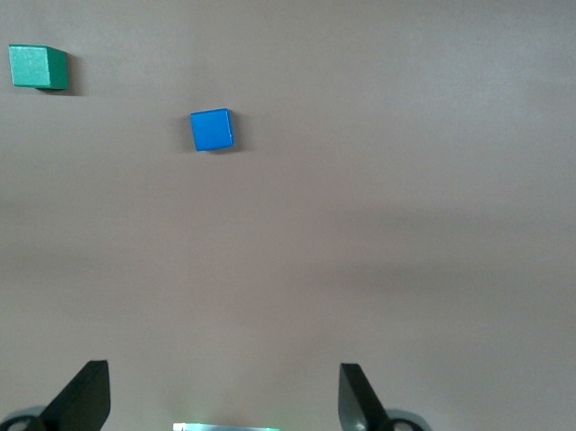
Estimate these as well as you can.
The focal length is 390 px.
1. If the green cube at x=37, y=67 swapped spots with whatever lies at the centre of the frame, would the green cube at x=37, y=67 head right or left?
right
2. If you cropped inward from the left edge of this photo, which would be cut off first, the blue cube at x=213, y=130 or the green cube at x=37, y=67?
the green cube
